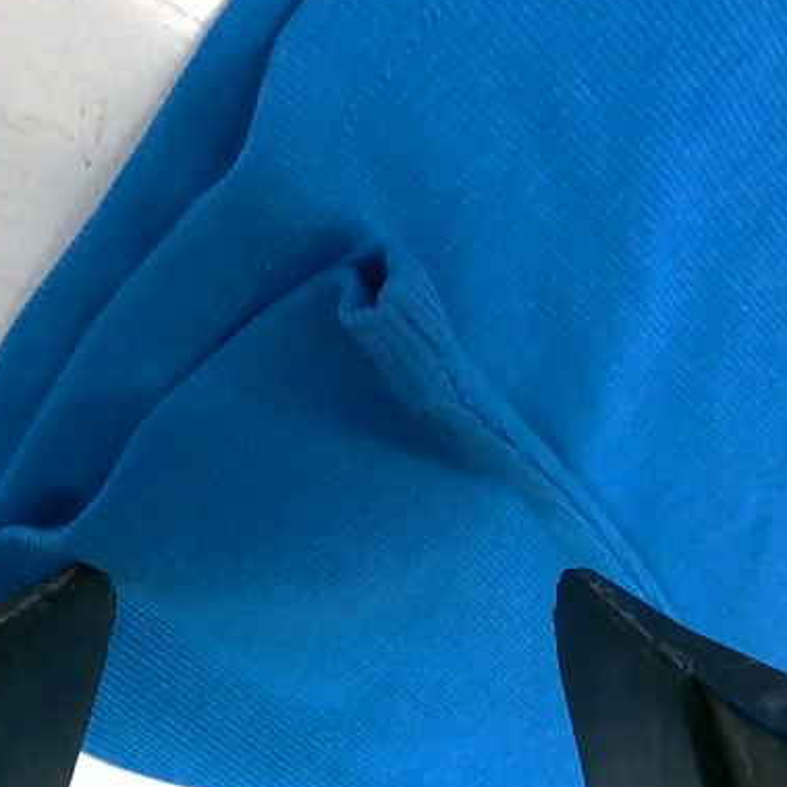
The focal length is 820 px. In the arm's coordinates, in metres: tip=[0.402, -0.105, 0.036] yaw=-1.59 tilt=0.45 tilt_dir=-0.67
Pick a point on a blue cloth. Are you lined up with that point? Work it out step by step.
Blue cloth: at (468, 293)
Going straight down, the gripper lands at: (313, 549)
Error right in the picture ≈ 0.031 m
Error up in the picture ≈ 0.047 m
Picture right, in the arm's axes = (cos(yaw), sin(yaw)) = (cos(-1.59), sin(-1.59)) = (-0.019, -1.000)
Picture up, in the arm's axes = (-sin(yaw), cos(yaw)) = (1.000, -0.019)
Move = error right × picture right + error up × picture up = 0.031 × (-0.019, -1.000) + 0.047 × (1.000, -0.019) = (0.046, -0.032) m
Target = tip + move = (0.402, -0.105) + (0.046, -0.032) = (0.448, -0.137) m
Distance to move = √(0.046² + (-0.032)²) = 0.056 m
Lined up (within 0.02 m)? 0.056 ≥ 0.02, so no
